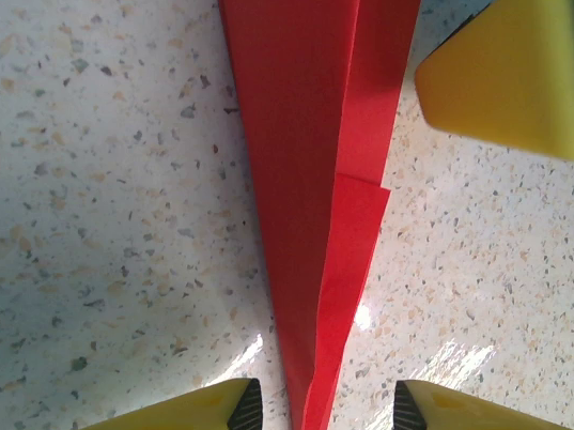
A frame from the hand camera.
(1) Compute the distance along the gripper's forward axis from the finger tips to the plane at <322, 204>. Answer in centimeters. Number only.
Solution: 2.5
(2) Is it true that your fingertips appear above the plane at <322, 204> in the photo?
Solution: no
